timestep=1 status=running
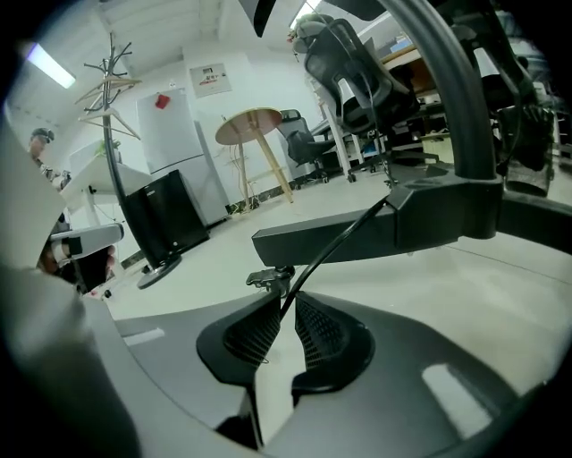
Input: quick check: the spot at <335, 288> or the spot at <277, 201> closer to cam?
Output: the spot at <335, 288>
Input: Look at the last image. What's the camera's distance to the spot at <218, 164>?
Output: 138.6cm
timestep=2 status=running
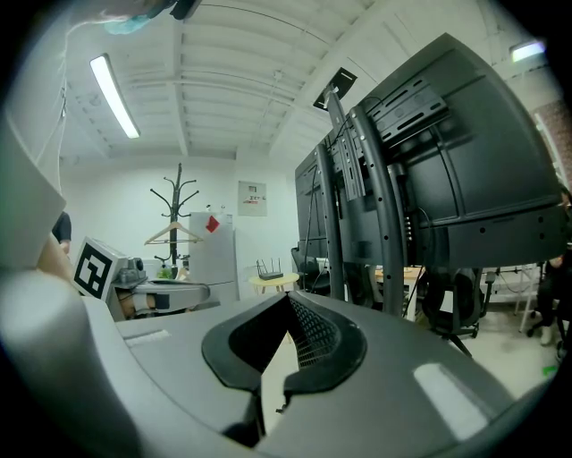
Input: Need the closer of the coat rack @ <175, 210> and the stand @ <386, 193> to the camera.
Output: the stand
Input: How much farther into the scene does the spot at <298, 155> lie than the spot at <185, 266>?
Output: 101.8cm
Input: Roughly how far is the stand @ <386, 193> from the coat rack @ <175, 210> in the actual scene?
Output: 118.2cm
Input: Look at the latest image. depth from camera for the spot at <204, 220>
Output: 141.4cm
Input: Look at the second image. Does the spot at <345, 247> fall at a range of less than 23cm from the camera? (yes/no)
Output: no
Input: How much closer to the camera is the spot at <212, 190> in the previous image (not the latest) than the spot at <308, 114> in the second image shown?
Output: 49.7cm
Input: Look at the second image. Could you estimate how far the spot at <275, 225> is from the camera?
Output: 224.3cm
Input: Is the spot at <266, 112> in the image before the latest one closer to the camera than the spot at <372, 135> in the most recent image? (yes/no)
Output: no
